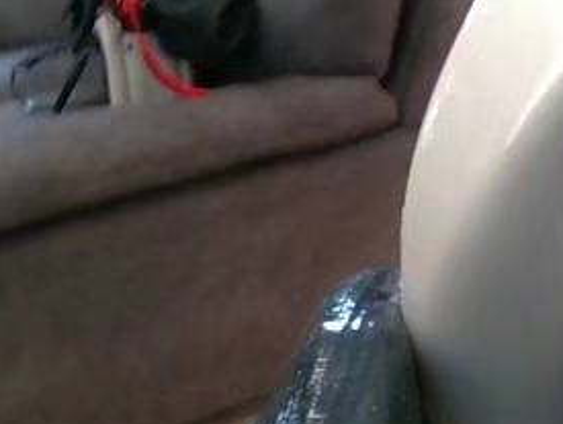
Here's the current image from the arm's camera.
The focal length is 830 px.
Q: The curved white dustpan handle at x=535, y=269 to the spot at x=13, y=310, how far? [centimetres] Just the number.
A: 99.9
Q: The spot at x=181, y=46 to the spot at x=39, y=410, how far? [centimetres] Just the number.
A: 49.3
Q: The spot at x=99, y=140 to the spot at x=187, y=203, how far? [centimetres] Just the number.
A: 11.9
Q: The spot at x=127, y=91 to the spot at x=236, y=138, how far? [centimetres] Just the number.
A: 23.5
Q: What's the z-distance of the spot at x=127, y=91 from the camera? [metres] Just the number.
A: 1.180
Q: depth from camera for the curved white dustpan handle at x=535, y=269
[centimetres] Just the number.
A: 6.3
